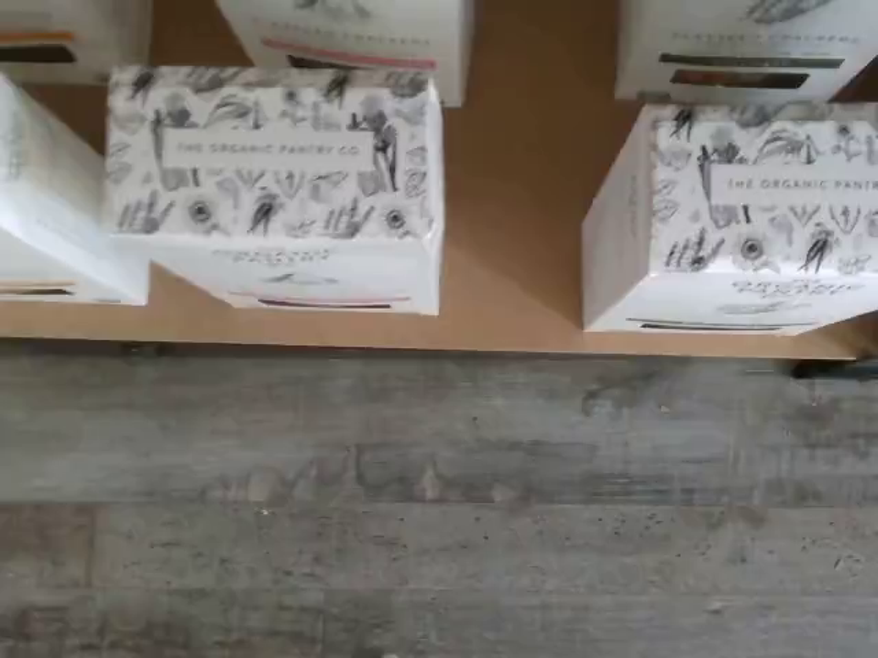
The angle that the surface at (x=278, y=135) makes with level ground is 3°.
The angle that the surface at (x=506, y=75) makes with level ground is 0°.
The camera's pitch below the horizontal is 83°.
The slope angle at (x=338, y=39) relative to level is 90°.
